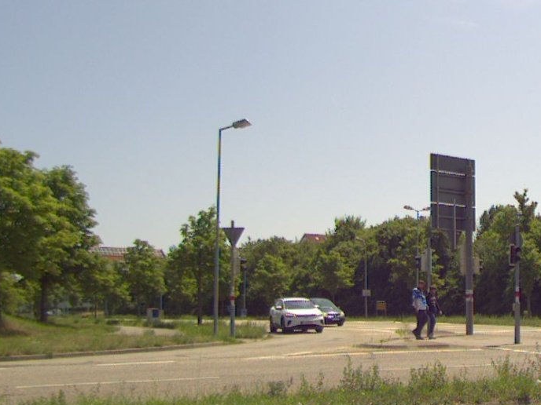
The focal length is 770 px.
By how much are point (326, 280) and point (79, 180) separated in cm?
3778

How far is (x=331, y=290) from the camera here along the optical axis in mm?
75517

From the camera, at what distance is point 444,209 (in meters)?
29.3

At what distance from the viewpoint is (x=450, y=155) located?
97.2 feet

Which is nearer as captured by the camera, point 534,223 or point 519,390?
point 519,390

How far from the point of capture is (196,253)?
43.4 metres

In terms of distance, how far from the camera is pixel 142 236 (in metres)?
55.3

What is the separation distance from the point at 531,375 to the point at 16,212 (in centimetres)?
2417

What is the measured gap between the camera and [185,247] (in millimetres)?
43063

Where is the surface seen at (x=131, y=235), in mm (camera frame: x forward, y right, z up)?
(55407, -9107, -2286)

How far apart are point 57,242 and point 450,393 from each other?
2555cm

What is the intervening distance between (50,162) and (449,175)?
21.7 metres

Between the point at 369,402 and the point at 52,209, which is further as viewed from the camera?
the point at 52,209

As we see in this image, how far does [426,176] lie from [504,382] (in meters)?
19.6

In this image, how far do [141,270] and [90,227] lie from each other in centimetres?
1256

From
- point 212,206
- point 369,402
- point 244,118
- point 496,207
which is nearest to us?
point 369,402

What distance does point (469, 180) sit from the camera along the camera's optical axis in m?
30.0

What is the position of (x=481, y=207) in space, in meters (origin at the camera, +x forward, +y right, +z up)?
(77.40, 21.62, -0.30)

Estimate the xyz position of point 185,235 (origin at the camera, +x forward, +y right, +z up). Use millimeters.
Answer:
(43759, -4381, -1750)

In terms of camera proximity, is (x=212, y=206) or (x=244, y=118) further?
(x=212, y=206)

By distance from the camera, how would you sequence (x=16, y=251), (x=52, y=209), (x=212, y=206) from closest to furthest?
(x=16, y=251), (x=52, y=209), (x=212, y=206)

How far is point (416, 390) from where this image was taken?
9.59 meters

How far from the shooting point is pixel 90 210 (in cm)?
4136
